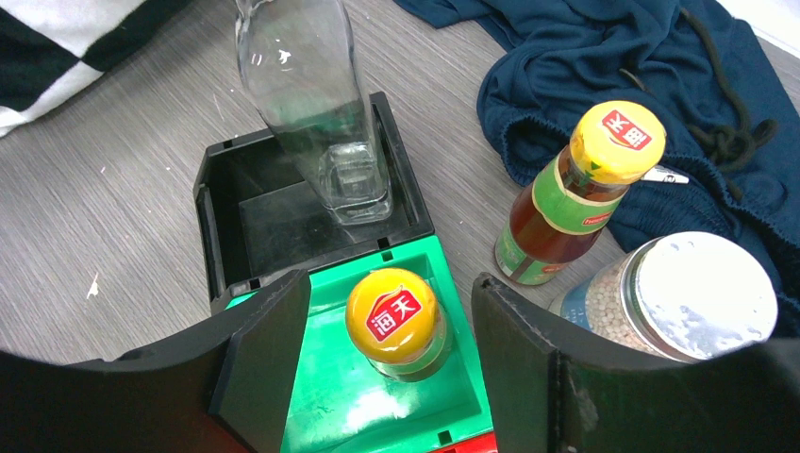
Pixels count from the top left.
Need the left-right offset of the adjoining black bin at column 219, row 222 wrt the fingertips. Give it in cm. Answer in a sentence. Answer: The arm's lateral step to align the jaws with the adjoining black bin at column 219, row 222 is 13.9cm to the left.
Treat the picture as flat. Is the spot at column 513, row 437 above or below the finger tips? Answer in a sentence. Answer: The spot at column 513, row 437 appears below the finger tips in the picture.
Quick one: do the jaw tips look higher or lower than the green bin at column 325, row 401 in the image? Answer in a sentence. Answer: In the image, the jaw tips appear higher than the green bin at column 325, row 401.
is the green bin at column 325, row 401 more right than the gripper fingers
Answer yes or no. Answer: No
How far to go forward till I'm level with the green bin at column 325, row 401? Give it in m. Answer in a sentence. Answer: The approach depth from the fingertips to the green bin at column 325, row 401 is about 0.018m.
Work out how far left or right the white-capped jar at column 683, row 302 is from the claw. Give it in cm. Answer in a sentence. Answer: The lateral shift required before the jaws line up with the white-capped jar at column 683, row 302 is 12.6cm to the right.
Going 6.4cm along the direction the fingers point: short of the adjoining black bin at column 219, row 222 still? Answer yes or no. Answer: Yes
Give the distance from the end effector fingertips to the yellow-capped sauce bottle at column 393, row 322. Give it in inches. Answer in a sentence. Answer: Measured at the fingertips, my distance to the yellow-capped sauce bottle at column 393, row 322 is 0.7in.
